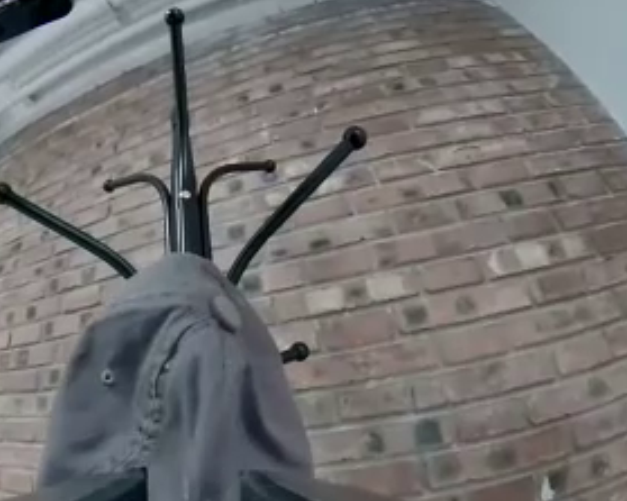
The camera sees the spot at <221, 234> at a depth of 66cm.
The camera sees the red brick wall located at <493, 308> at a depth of 56cm.
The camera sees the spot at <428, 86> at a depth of 82cm.
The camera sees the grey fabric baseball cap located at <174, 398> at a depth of 10cm.
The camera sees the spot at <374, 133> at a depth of 76cm.
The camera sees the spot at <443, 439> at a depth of 47cm.
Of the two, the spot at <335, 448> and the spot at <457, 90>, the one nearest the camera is the spot at <335, 448>.
